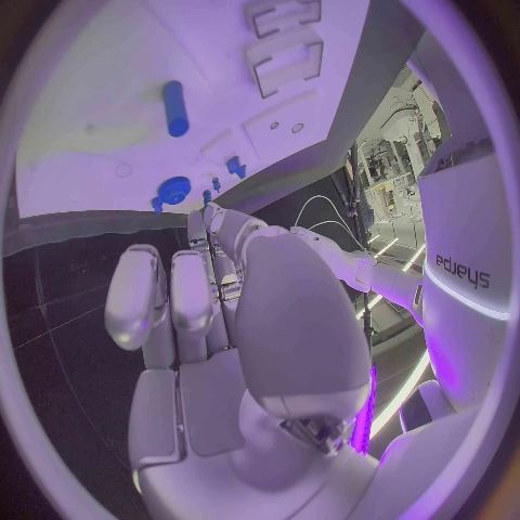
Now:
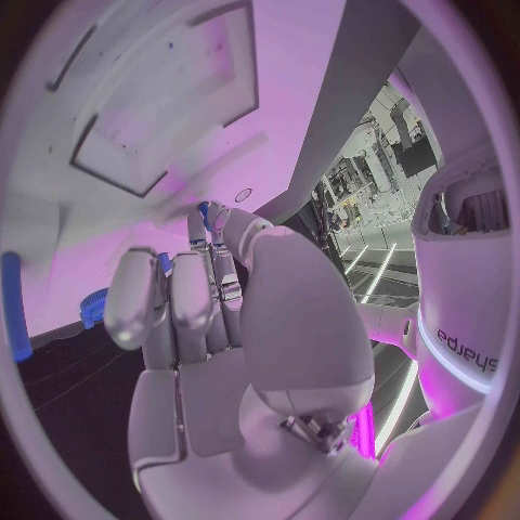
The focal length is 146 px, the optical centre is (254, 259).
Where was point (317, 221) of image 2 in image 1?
[349, 187]
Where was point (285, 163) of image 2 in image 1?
[327, 113]
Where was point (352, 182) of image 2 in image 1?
[390, 168]
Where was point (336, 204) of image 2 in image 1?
[371, 186]
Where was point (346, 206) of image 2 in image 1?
[380, 190]
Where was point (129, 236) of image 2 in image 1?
[227, 128]
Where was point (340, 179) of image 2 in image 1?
[378, 161]
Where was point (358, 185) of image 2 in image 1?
[395, 172]
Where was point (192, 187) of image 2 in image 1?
[274, 108]
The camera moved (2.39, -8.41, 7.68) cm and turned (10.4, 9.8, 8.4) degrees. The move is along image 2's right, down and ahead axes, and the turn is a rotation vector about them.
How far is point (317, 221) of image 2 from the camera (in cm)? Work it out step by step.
Match in image 1: (349, 187)
Lens distortion: too large to triangulate
Depth: about 69.1 cm
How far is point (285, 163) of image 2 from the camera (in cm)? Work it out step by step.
Match in image 1: (327, 113)
Lens distortion: too large to triangulate
Depth: about 16.1 cm
